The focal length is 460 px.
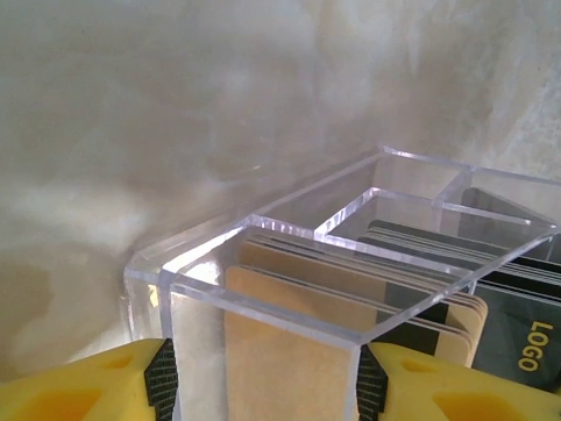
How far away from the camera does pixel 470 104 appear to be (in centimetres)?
19.6

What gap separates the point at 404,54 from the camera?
0.14 m

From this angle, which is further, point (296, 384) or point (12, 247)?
point (296, 384)

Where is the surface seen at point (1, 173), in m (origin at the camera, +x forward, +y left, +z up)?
(0.070, 0.044, 0.006)

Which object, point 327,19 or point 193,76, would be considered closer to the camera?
point 193,76

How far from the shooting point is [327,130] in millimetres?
128

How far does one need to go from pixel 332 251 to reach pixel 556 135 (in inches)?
11.80

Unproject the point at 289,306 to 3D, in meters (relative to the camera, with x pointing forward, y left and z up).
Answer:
(0.101, -0.002, -0.021)

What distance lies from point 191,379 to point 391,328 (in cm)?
5.8

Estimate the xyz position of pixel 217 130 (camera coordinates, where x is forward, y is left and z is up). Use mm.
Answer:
(99, 14, 17)

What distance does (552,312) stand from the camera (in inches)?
4.19

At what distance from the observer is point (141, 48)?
0.08 metres

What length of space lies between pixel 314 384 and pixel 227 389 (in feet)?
0.11

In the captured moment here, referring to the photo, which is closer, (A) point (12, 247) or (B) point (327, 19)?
(A) point (12, 247)

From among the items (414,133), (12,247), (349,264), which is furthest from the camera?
(414,133)

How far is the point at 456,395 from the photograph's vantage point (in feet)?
0.23

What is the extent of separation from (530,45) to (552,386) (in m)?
0.18

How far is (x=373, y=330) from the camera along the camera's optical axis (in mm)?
90

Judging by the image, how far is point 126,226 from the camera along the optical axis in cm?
9.0

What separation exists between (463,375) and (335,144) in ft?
0.24

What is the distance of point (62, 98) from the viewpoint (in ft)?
0.24

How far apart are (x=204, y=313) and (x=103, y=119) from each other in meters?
0.06

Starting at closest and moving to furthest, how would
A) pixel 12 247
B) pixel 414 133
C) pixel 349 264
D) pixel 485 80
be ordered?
pixel 12 247 < pixel 349 264 < pixel 414 133 < pixel 485 80
